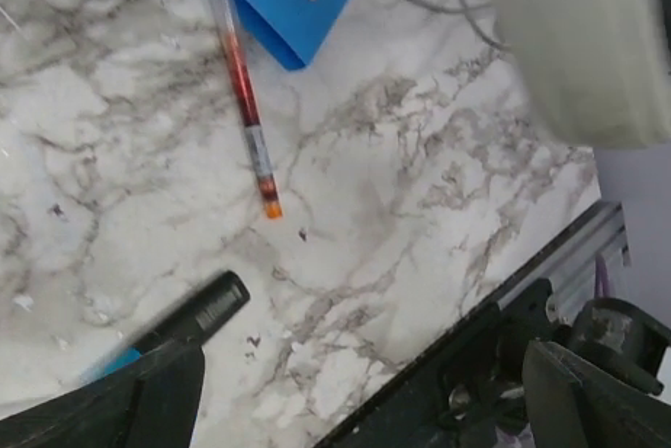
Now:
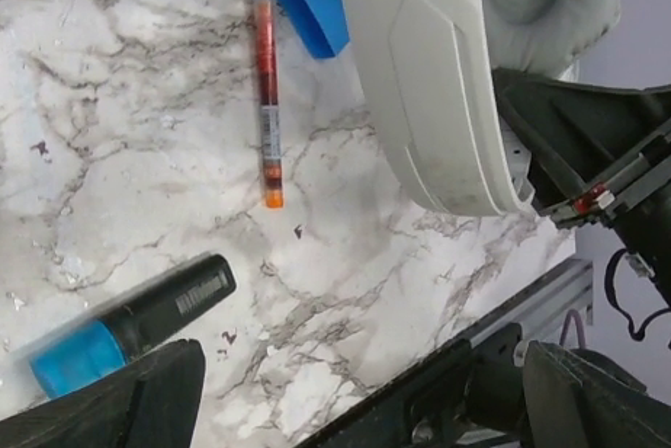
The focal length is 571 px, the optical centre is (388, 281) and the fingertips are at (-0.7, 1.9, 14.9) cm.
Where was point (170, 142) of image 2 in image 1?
[167, 180]
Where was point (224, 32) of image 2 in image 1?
[198, 69]
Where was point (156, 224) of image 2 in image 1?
[168, 255]
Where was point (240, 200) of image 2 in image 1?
[242, 217]
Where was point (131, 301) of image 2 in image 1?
[158, 326]
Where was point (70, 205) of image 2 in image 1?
[90, 254]
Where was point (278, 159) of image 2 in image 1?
[269, 173]
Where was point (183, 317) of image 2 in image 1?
[206, 332]
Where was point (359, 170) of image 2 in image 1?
[353, 166]
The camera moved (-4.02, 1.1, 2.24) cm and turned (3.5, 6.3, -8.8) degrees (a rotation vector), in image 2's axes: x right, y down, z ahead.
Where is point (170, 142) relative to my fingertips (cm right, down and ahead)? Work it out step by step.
In image 1: (167, 180)
Lens distortion: small
With the camera's turn undone = (167, 180) rotated by (-3.5, -6.3, 8.8) degrees = (111, 173)
Shift in x = 111 - 170 = -59 px
Pixels from centre = 111 - 388 = -277 px
Depth = (focal length · move right - pixels from centre · move ahead) / shift = (571 · (-4.02) - (-277) · 2.24) / (-59) = (-2295.42 - (-620.48)) / (-59) = -1674.94 / (-59) = 28.4 cm
Right of the camera = (x - centre x) · depth / focal length = (170 - 388) · 28.4 / 571 = -10.8 cm
Down from the camera = (y - centre y) · depth / focal length = (142 - 281) · 28.4 / 571 = -6.9 cm
Offset = (right, down, depth) - fingertips = (-10.8, -6.9, 28.4) - (-0.7, 1.9, 14.9) = (-10.1, -8.8, 13.5) cm
Between the fingers? no
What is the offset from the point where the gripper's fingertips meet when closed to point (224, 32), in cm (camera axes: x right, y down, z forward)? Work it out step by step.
In image 1: (198, 69)
Lens distortion: small
With the camera's turn undone = (198, 69) rotated by (-3.5, -6.3, 8.8) degrees = (164, 68)
Shift in x = 164 - 224 = -60 px
Pixels from centre = 164 - 388 = -224 px
Depth = (focal length · move right - pixels from centre · move ahead) / shift = (571 · (-4.02) - (-224) · 2.24) / (-60) = (-2295.42 - (-501.76)) / (-60) = -1793.66 / (-60) = 29.9 cm
Right of the camera = (x - centre x) · depth / focal length = (224 - 388) · 29.9 / 571 = -8.6 cm
Down from the camera = (y - centre y) · depth / focal length = (32 - 281) · 29.9 / 571 = -13.0 cm
Offset = (right, down, depth) - fingertips = (-8.6, -13.0, 29.9) - (-0.7, 1.9, 14.9) = (-7.9, -14.9, 15.0) cm
Between the fingers? no
